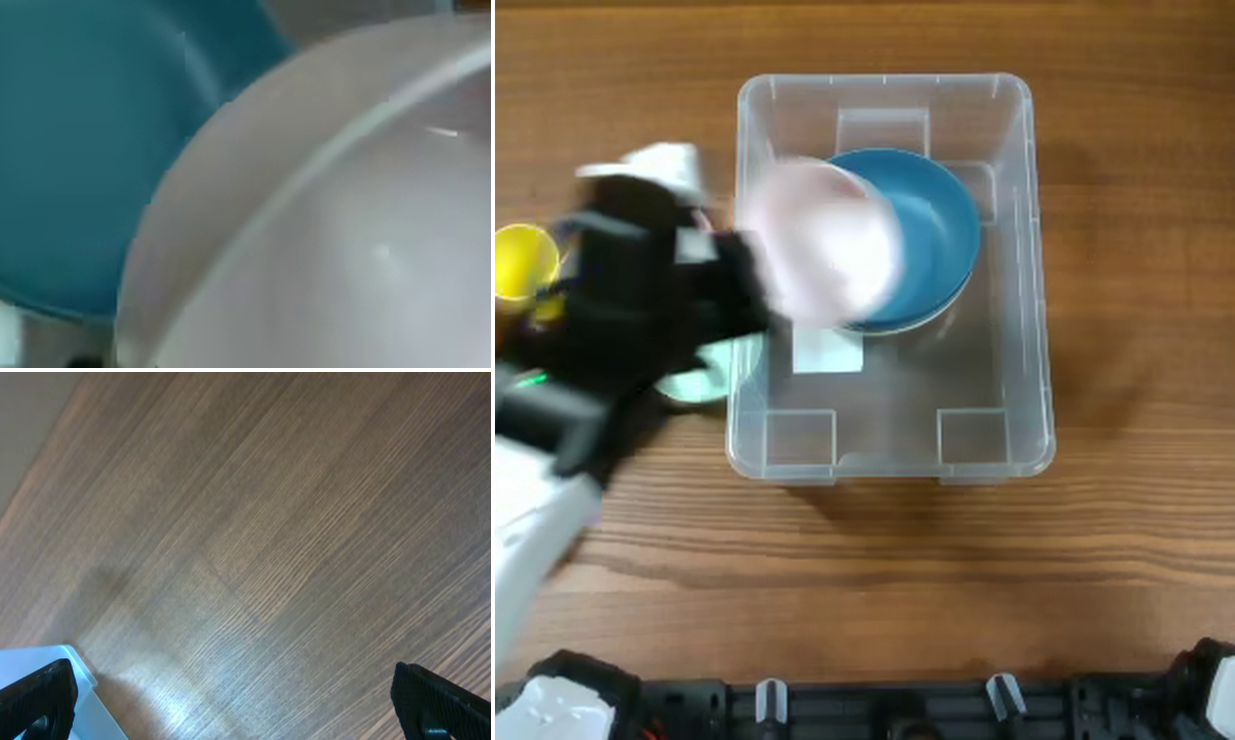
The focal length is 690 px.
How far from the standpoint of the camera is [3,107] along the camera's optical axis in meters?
0.312

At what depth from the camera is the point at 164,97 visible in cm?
36.4

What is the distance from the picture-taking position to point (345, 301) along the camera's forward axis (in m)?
0.149

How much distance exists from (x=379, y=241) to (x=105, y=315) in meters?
0.175

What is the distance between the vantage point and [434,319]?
15.8 centimetres

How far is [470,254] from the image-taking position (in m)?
0.155

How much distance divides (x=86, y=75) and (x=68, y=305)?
11.7 centimetres

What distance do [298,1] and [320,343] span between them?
29.7cm

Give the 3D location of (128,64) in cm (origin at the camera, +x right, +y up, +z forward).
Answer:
(-6.1, 6.2, 35.3)

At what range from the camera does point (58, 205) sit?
0.321 m

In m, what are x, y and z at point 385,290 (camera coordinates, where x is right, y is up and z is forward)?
(0.028, -0.022, 0.152)

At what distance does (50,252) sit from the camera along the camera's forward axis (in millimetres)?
310

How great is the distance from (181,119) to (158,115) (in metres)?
0.013

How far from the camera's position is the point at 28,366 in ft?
1.041

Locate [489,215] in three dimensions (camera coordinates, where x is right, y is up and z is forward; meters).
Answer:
(0.049, -0.006, 0.153)

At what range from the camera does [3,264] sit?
0.292 meters
